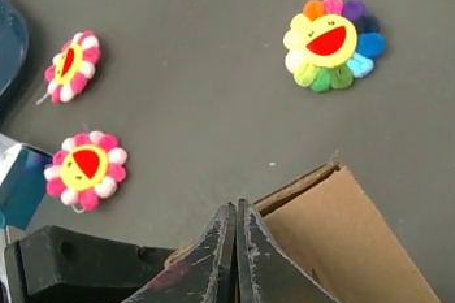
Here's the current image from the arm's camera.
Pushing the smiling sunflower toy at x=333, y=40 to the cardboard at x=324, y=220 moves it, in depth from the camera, closer
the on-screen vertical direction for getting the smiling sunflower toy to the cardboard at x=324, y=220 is down
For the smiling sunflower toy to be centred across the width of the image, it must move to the left.
